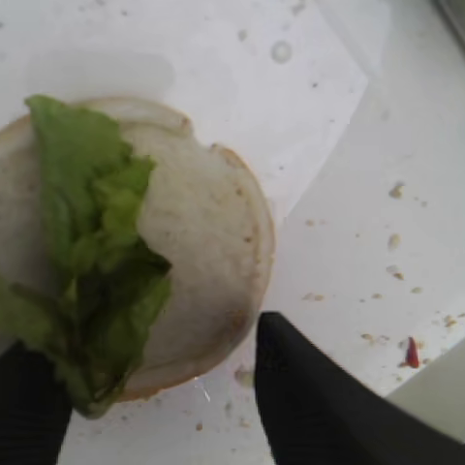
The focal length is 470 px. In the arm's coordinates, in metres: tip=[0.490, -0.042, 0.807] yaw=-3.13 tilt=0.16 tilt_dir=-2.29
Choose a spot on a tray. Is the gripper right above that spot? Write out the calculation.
Tray: at (318, 126)
Where the gripper would land: (158, 316)
Offset right in the picture ~ 0.048 m
Offset up in the picture ~ 0.052 m
Picture right, in the arm's axes = (cos(yaw), sin(yaw)) = (cos(-3.13), sin(-3.13)) = (-1.000, -0.012)
Picture up, in the arm's axes = (-sin(yaw), cos(yaw)) = (0.012, -1.000)
Move = offset right * picture right + offset up * picture up = 0.048 * (-1.000, -0.012) + 0.052 * (0.012, -1.000) = (-0.047, -0.053) m
New position = tip + move = (0.490, -0.042) + (-0.047, -0.053) = (0.443, -0.095) m
Length of the move = sqrt((-0.047)**2 + (-0.053)**2) = 0.071 m
Lined up (within 0.02 m)? 0.071 >= 0.02, so no
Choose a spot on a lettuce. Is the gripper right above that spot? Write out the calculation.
Lettuce: at (91, 266)
Where the gripper would land: (158, 316)
Offset right in the picture ~ -0.018 m
Offset up in the picture ~ 0.022 m
Picture right, in the arm's axes = (cos(yaw), sin(yaw)) = (cos(-3.13), sin(-3.13)) = (-1.000, -0.012)
Picture up, in the arm's axes = (-sin(yaw), cos(yaw)) = (0.012, -1.000)
Move = offset right * picture right + offset up * picture up = -0.018 * (-1.000, -0.012) + 0.022 * (0.012, -1.000) = (0.018, -0.022) m
New position = tip + move = (0.490, -0.042) + (0.018, -0.022) = (0.508, -0.064) m
Length of the move = sqrt(0.018**2 + (-0.022)**2) = 0.028 m
Lined up (within 0.02 m)? 0.028 >= 0.02, so no
